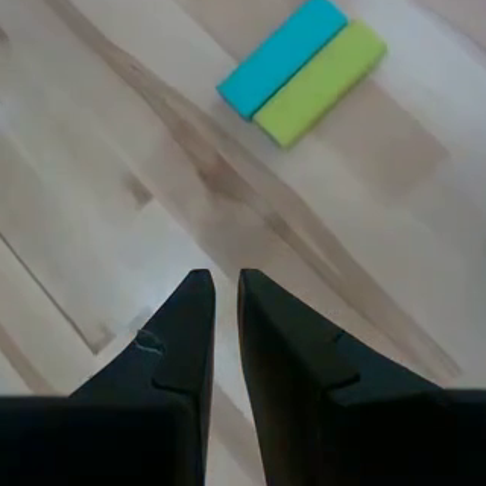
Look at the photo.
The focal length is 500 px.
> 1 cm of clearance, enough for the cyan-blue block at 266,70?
No
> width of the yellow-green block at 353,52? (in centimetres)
2.4 cm
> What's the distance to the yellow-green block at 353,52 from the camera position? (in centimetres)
26.0 cm
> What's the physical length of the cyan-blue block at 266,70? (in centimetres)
7.6 cm
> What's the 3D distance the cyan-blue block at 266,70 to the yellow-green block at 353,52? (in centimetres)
4.6 cm
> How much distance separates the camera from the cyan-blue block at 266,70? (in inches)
10.5 in
